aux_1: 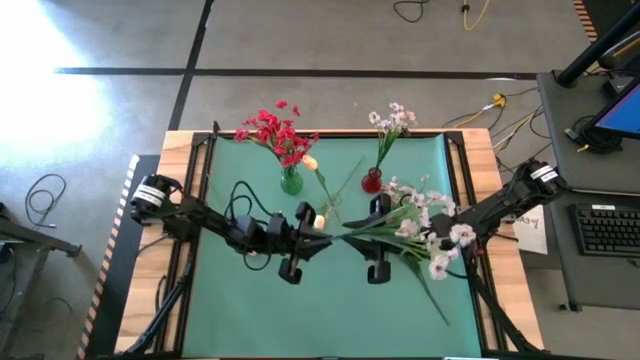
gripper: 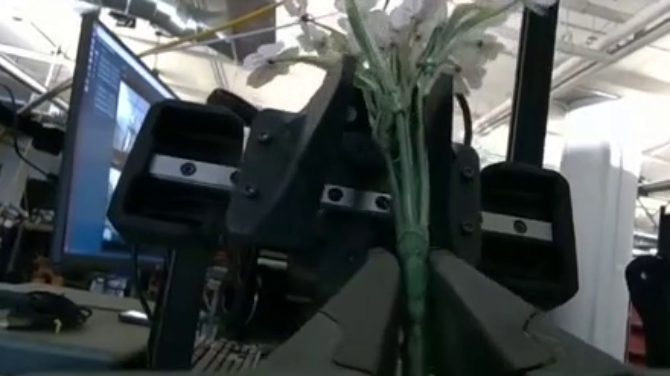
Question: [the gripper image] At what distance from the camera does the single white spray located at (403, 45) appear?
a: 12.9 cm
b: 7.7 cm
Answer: a

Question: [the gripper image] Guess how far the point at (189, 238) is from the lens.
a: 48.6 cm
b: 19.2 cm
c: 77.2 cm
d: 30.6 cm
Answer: b

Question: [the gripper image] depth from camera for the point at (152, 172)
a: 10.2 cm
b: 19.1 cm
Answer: b

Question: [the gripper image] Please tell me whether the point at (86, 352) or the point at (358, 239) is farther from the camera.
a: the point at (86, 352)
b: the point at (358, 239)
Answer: a

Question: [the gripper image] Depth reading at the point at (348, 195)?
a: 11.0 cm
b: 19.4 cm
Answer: b

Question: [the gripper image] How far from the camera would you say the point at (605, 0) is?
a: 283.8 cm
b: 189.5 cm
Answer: a

